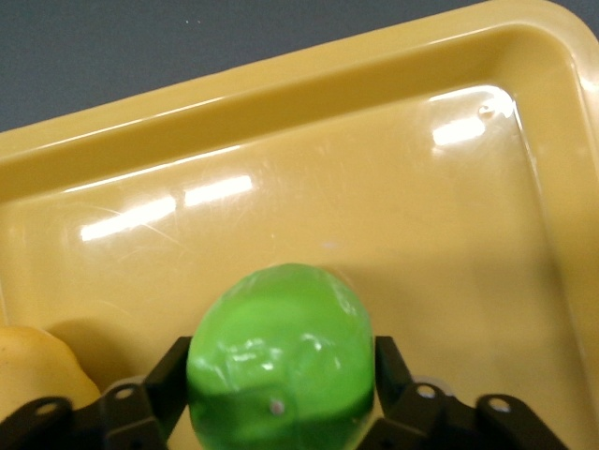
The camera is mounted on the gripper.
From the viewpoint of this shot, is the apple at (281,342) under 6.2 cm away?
No.
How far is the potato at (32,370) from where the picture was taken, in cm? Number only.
14.6
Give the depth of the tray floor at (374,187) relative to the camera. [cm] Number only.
18.1
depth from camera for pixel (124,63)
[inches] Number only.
7.6
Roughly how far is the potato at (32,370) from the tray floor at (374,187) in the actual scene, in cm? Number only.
16.9
